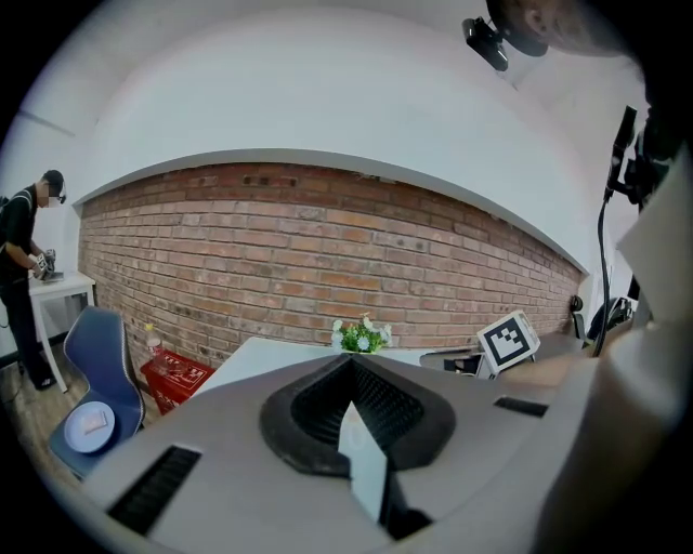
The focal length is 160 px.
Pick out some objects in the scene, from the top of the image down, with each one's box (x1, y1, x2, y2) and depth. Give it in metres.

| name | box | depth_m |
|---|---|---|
| white flower plant | [331, 313, 392, 354] | 0.446 |
| white table | [193, 338, 434, 396] | 0.475 |

